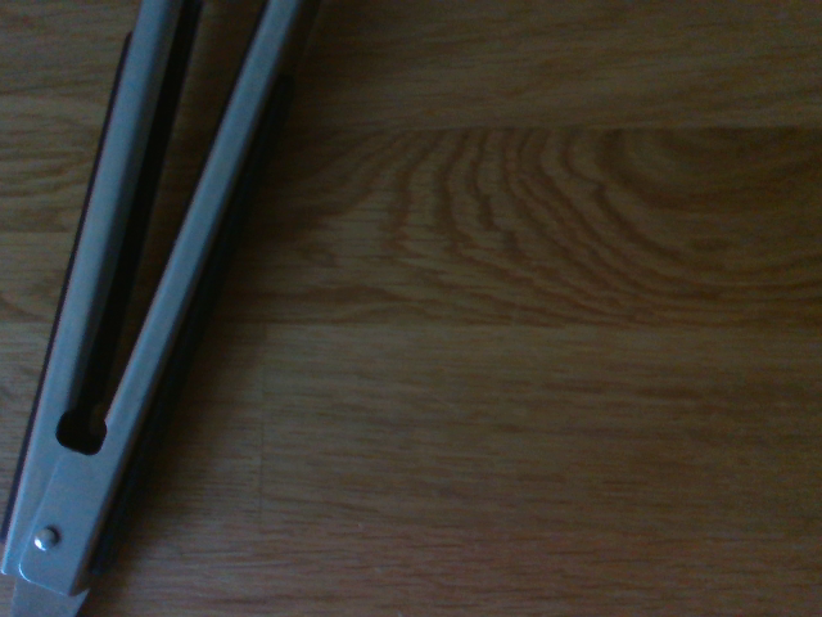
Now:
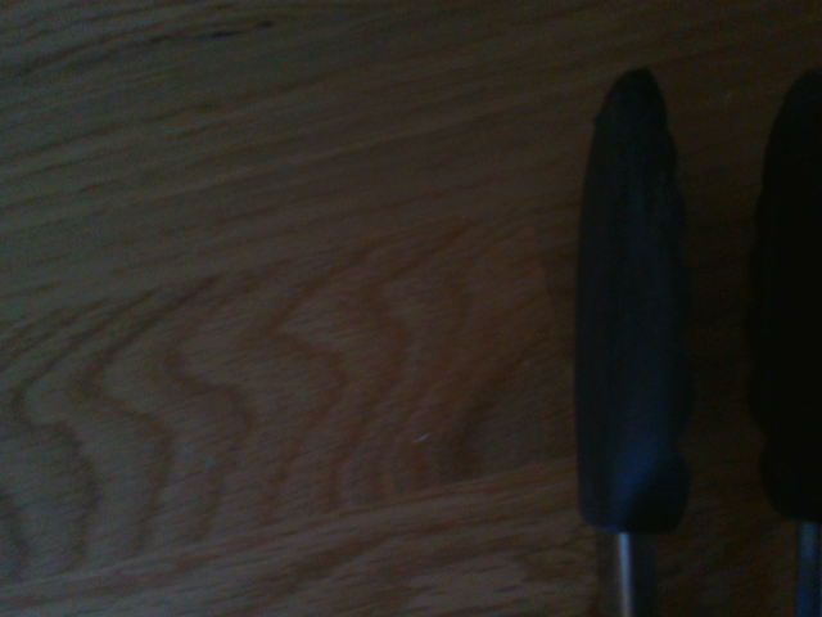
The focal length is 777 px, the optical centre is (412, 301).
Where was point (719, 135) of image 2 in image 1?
out of view
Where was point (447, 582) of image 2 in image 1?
out of view
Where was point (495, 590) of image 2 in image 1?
out of view
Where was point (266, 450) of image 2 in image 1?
out of view
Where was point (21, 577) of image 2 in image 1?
out of view
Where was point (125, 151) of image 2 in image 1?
out of view
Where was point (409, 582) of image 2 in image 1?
out of view
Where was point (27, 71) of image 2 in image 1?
out of view
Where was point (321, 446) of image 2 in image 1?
out of view
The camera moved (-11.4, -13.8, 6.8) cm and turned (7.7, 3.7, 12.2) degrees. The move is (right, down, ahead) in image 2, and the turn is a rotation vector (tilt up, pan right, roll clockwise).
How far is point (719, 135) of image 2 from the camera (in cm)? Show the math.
Same point in image 1: out of view, so can't triangulate
Depth by eye: about 16.3 cm
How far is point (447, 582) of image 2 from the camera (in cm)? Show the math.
Same point in image 1: out of view, so can't triangulate
Depth by eye: about 14.7 cm
